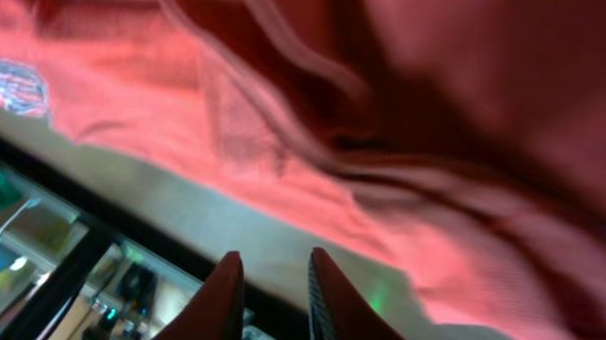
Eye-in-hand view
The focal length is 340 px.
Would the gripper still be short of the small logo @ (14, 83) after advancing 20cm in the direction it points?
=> nope
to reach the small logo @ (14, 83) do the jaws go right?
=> nope
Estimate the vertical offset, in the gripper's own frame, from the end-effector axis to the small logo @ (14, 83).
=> 3.7cm up
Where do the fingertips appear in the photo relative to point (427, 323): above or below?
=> above
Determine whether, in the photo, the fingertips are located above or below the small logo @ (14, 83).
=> below
